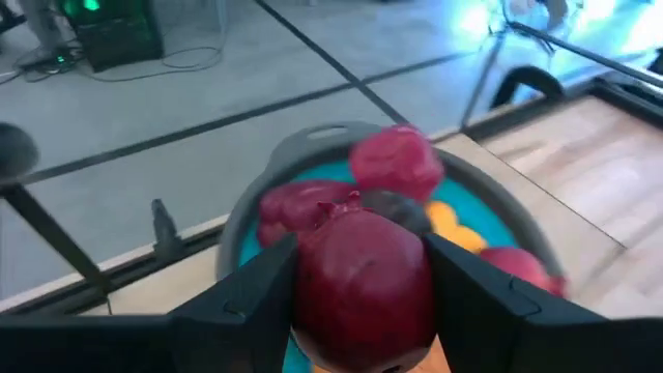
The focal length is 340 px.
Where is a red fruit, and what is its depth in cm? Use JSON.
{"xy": [395, 162], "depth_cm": 22.1}
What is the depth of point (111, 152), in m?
1.684
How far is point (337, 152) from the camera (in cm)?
26.3
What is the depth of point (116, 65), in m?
2.279
